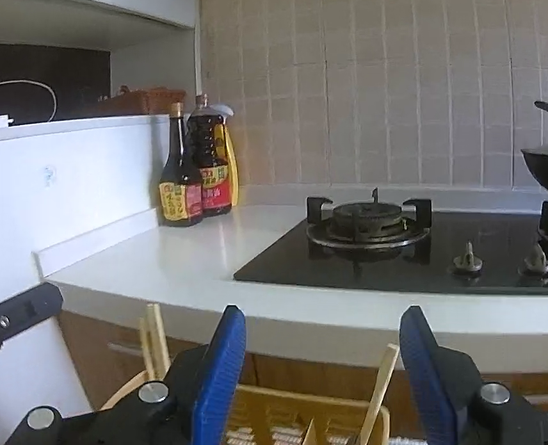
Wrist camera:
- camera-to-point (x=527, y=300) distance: 38.2 centimeters
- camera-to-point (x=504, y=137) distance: 79.4 centimeters
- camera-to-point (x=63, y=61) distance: 95.6 centimeters
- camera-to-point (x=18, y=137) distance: 54.7 centimeters
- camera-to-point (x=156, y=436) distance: 7.4 centimeters
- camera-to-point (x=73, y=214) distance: 67.7 centimeters
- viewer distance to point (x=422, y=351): 9.2 centimeters
